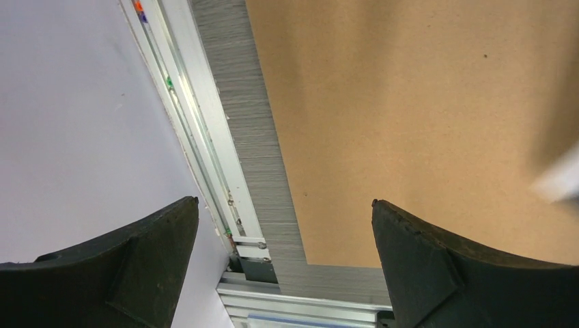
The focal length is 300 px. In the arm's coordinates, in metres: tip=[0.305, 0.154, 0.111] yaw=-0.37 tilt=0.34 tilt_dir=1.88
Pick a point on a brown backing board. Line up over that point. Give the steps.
Brown backing board: pixel (422, 89)
Going straight down, the gripper lands at: (312, 121)
Offset right in the image ≈ 0.072 m
Offset up in the image ≈ 0.032 m
Image right, in the arm's axes = (cos(yaw), sin(yaw)) = (cos(-0.37), sin(-0.37)) = (0.932, -0.362)
Image up, in the arm's axes = (-sin(yaw), cos(yaw)) = (0.362, 0.932)
Move = offset right × image right + offset up × image up = 0.072 × (0.932, -0.362) + 0.032 × (0.362, 0.932) = (0.079, 0.004) m
New position = tip + move = (0.305, 0.154) + (0.079, 0.004) = (0.384, 0.158) m
Length of the move = √(0.079² + 0.004²) = 0.079 m
Lined up before moving (within 0.02 m)? 0.079 ≥ 0.02, so no
